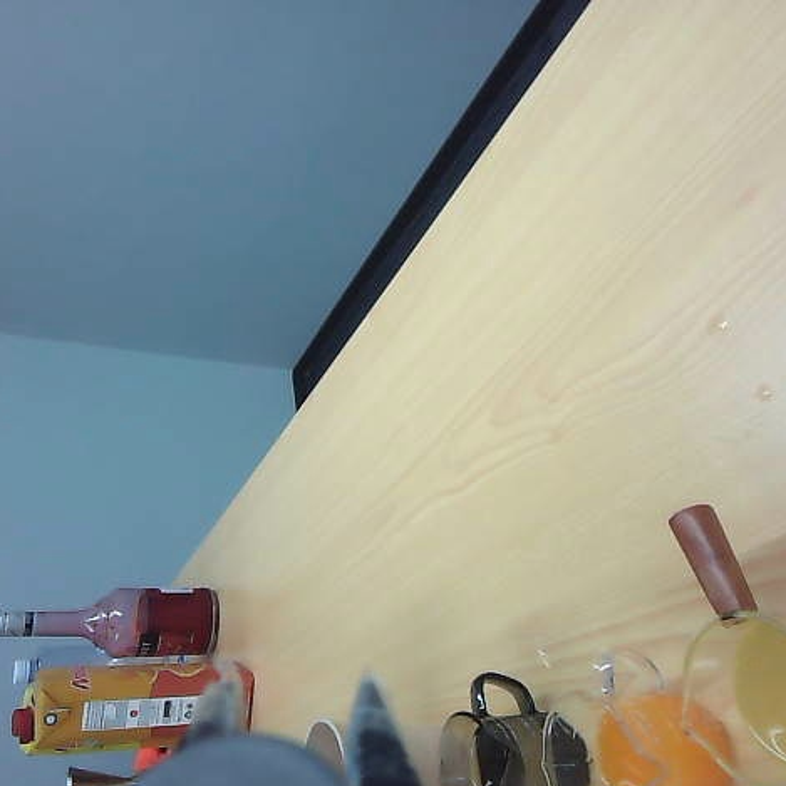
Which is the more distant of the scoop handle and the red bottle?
That would be the red bottle.
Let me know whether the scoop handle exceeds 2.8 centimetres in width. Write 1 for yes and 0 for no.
0
